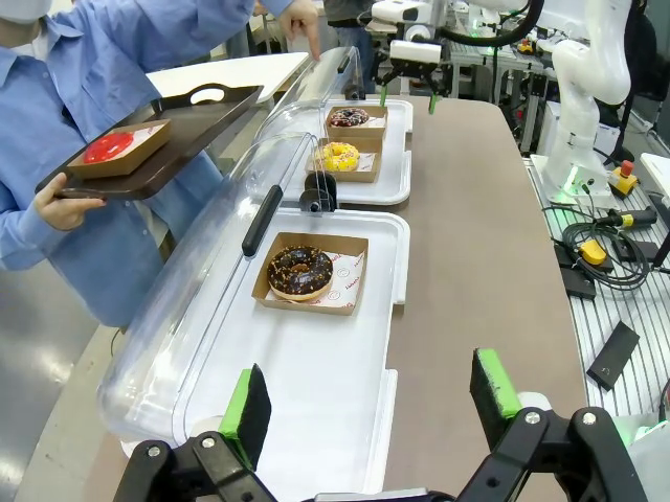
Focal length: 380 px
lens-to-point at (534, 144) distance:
264 centimetres
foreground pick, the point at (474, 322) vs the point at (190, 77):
The point at (474, 322)
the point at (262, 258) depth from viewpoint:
59 centimetres
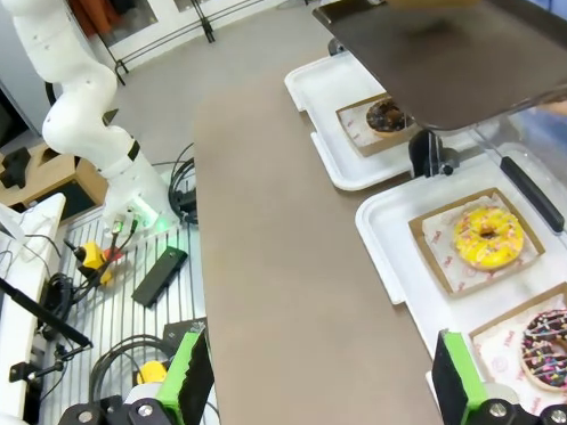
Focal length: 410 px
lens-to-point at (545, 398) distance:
36 centimetres
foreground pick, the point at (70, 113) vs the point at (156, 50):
The point at (70, 113)
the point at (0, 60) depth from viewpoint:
320 centimetres
